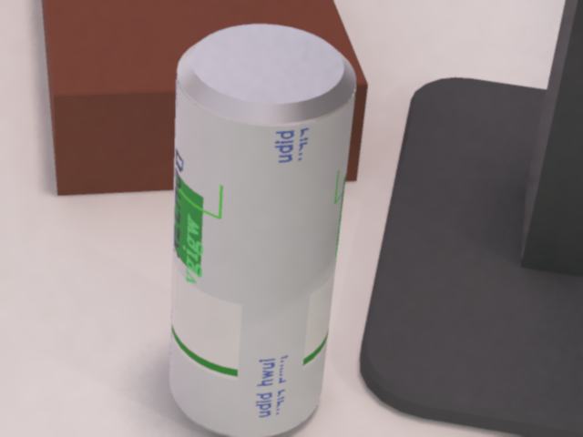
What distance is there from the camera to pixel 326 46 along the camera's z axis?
1.403ft

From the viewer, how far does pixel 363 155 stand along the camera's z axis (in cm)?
62.1

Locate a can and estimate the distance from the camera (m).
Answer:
(256, 225), 0.421 m

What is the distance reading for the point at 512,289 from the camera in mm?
538

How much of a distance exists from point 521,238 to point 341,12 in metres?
0.205

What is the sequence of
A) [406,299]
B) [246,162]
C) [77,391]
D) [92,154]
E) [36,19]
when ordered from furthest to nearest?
[36,19] > [92,154] > [406,299] > [77,391] > [246,162]

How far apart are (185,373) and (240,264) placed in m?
0.058

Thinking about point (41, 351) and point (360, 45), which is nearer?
point (41, 351)

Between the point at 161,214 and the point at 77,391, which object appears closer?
the point at 77,391

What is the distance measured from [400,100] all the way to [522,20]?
4.23 inches

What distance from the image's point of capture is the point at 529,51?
2.306ft

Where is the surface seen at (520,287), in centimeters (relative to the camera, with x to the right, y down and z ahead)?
(8.7, 2.6, 54.0)

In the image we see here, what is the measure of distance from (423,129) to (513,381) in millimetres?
158

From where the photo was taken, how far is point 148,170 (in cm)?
58.1

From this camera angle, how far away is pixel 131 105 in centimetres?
56.1

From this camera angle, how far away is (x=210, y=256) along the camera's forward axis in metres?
0.433

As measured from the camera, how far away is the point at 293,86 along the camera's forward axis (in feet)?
1.339

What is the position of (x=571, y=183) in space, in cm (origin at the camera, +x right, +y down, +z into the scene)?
(10.3, -1.3, 52.3)
